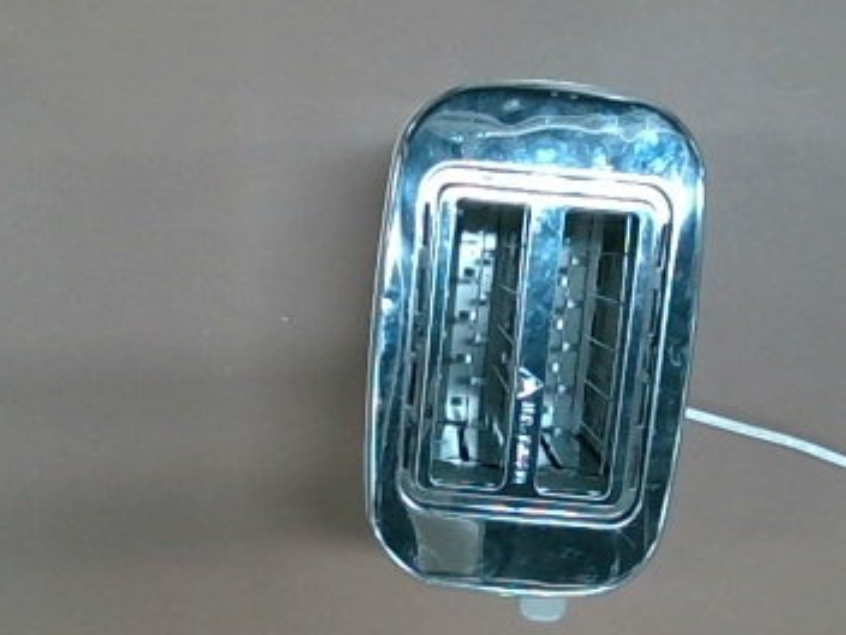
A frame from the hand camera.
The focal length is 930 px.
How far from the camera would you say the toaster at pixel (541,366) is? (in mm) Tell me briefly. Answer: From the viewpoint of this photo, the toaster at pixel (541,366) is 447 millimeters away.
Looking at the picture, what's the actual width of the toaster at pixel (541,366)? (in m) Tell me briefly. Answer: Measured across, the toaster at pixel (541,366) comes to 0.155 meters.
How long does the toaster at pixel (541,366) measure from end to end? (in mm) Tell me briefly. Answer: The longest visible dimension of the toaster at pixel (541,366) is 247 millimeters.
